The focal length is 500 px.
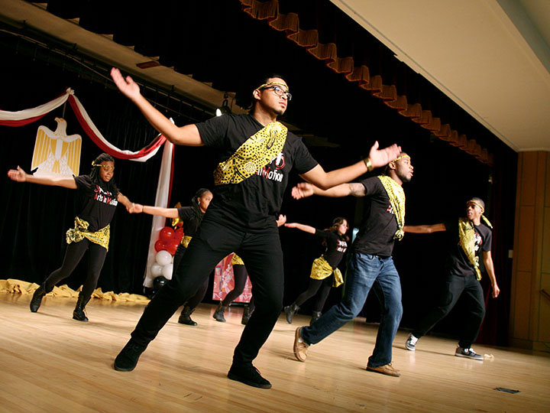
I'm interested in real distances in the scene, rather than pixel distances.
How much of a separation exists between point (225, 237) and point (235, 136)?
49 centimetres

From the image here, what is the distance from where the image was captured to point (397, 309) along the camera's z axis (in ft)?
11.1

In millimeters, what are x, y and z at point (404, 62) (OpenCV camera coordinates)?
(1392, -1548, 5418)

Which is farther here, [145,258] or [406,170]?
[145,258]

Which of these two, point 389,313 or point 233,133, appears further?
point 389,313

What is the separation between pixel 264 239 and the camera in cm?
247

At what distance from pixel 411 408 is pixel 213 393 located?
0.94 meters

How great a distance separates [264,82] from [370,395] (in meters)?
1.70

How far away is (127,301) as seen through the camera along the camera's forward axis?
26.6 ft

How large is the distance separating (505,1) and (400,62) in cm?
150

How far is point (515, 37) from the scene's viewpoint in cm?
453

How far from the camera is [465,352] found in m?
5.34

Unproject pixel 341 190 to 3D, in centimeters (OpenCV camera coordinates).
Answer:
(40, -9, 304)

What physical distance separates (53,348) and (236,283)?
3.05 m

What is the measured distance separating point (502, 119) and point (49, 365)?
6221 mm

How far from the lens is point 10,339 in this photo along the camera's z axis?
123 inches

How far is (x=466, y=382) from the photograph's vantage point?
346cm

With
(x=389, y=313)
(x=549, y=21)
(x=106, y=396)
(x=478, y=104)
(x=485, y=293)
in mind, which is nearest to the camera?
(x=106, y=396)

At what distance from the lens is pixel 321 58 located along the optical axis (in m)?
4.51

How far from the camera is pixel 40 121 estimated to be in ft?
24.7

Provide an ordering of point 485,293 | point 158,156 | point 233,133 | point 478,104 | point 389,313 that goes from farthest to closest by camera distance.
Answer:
point 158,156
point 485,293
point 478,104
point 389,313
point 233,133

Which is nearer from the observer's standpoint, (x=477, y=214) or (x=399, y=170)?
(x=399, y=170)

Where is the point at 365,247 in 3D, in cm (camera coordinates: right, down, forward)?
(61, 28, 341)
